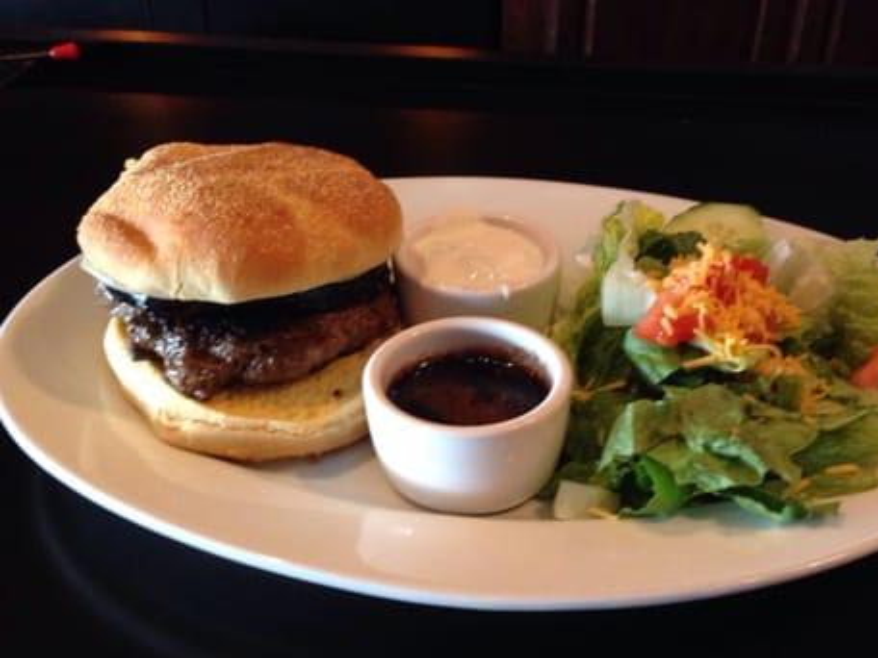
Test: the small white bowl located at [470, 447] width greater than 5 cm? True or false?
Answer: True
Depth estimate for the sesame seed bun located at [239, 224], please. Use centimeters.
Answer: 48.7 cm
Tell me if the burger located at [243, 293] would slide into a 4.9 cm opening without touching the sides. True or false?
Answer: False
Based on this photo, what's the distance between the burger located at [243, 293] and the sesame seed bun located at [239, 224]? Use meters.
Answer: 0.024 m
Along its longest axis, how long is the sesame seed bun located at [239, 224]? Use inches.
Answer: 4.2 in
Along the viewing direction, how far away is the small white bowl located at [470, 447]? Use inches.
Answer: 18.0 in
